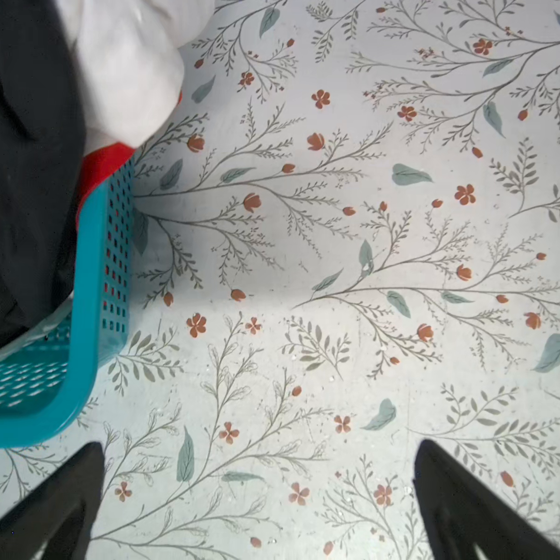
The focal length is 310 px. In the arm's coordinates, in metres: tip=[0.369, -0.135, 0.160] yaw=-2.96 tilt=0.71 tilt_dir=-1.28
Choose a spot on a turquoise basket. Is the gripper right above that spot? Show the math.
Turquoise basket: at (12, 403)
Going straight down, the gripper lands at: (270, 402)
Offset right in the picture: about -0.131 m
Offset up in the picture: about 0.009 m
Picture right, in the arm's axes = (cos(yaw), sin(yaw)) = (cos(-2.96), sin(-2.96)) = (-0.984, -0.181)
Picture up, in the arm's axes = (-sin(yaw), cos(yaw)) = (0.181, -0.984)
Move = offset right * picture right + offset up * picture up = -0.131 * (-0.984, -0.181) + 0.009 * (0.181, -0.984) = (0.131, 0.015) m
New position = tip + move = (0.369, -0.135) + (0.131, 0.015) = (0.500, -0.120) m
Length of the move = sqrt(0.131^2 + 0.015^2) = 0.132 m
Lined up (within 0.02 m)? 0.132 >= 0.02, so no
